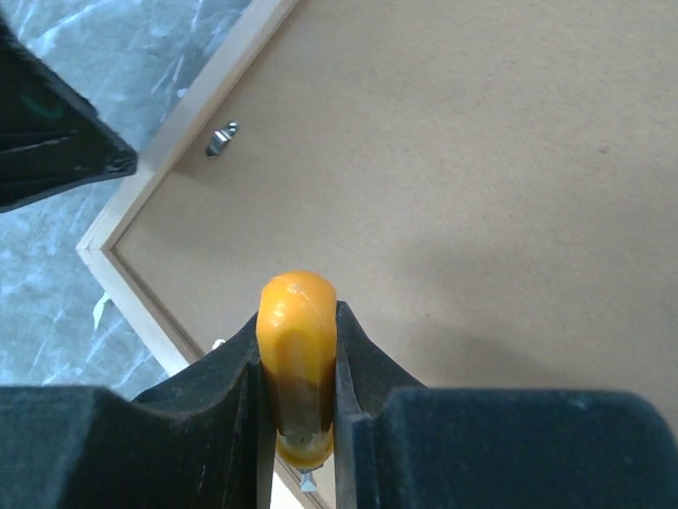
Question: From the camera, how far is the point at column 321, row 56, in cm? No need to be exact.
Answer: 22 cm.

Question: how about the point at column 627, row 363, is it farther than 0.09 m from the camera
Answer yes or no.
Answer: Yes.

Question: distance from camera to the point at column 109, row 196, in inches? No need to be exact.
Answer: 11 in.

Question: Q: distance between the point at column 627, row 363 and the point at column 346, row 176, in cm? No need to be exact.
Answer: 14 cm.

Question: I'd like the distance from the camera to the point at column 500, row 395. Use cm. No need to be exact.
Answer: 3 cm.

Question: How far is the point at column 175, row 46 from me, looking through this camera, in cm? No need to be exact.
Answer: 26 cm.

